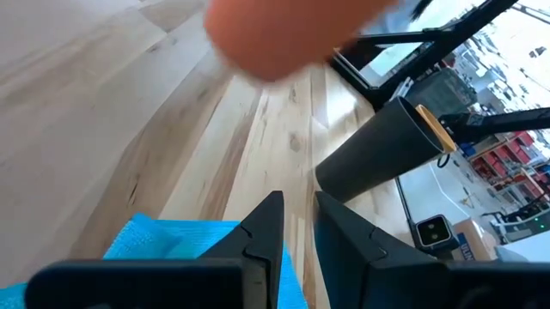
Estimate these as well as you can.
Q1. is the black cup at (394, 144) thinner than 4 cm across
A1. No.

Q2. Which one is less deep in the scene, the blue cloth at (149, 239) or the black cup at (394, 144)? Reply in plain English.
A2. In the comparison between the blue cloth at (149, 239) and the black cup at (394, 144), the closer to the camera is the blue cloth.

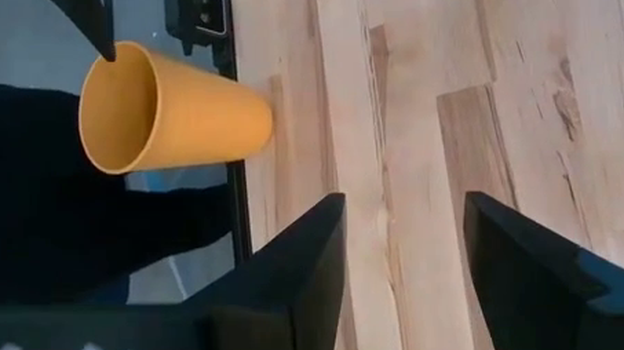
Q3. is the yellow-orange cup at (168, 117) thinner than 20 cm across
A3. Yes.

